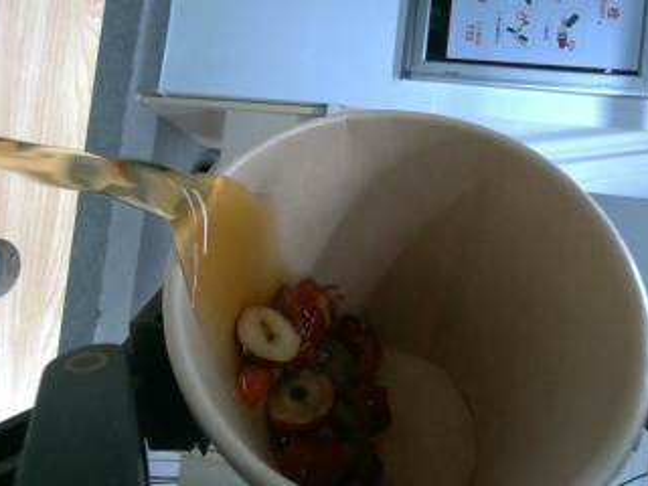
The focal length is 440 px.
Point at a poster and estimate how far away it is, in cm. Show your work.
Position in the image: (574, 35)
Endpoints: (448, 36), (640, 36)
Span in pixels = 640 - 448 = 192 px
Actual span ≈ 58.9 cm
Distance = focal length × actual span / span in pixels = 440 × 58.9 / 192 = 135.0 cm
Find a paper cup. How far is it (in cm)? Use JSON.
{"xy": [430, 217], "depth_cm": 11.5}
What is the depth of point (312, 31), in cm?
145.7
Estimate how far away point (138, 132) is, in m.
1.541
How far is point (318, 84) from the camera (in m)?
1.454
